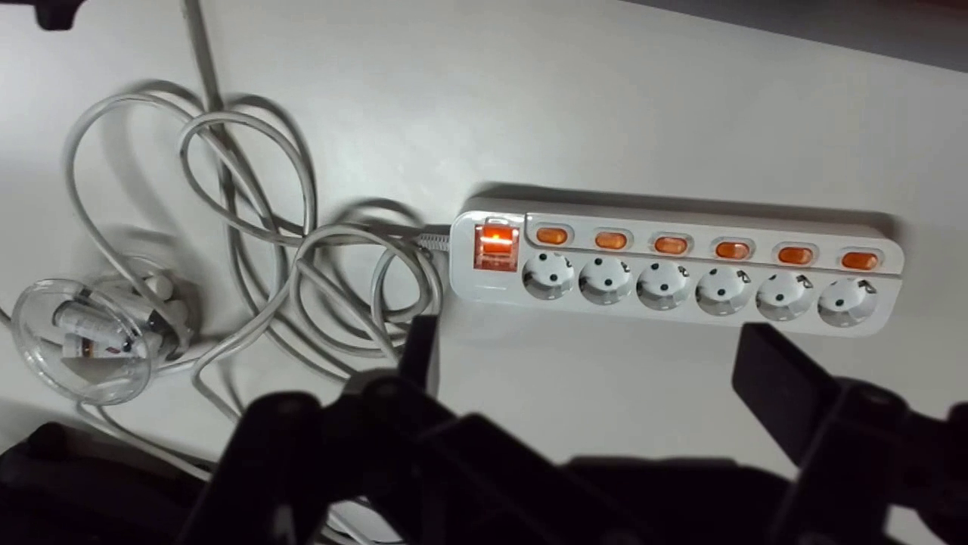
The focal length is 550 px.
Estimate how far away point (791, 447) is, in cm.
13.5
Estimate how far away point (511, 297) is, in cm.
42.3
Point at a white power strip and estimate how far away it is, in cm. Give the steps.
Location: (623, 262)
Opposite edges: (450, 251), (900, 284)
Span in pixels = √((900 − 450)² + (284 − 251)²) = 451 px
Actual span ≈ 31.4 cm
Distance = focal length × actual span / span in pixels = 550 × 31.4 / 451 = 38.3 cm
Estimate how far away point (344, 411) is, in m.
0.115
